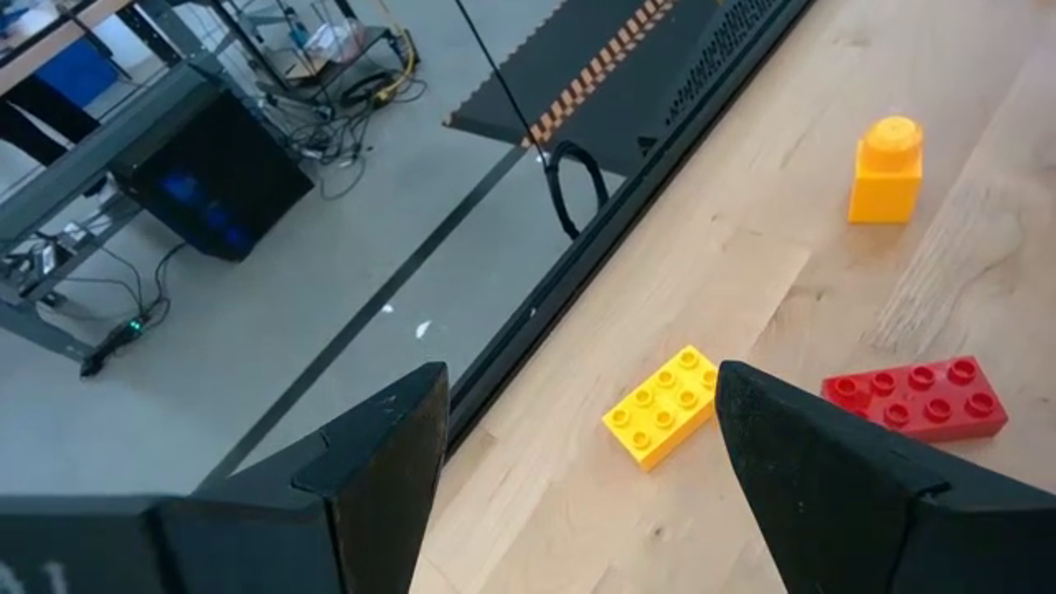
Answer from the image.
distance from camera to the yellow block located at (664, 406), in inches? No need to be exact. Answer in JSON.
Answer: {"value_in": 11}
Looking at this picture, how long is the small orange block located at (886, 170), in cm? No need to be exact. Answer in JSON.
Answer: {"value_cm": 6}
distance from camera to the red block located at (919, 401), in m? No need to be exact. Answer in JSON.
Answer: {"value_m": 0.24}
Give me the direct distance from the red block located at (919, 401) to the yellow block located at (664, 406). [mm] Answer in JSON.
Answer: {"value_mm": 113}
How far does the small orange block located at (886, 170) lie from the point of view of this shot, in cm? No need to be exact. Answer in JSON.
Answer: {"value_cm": 29}
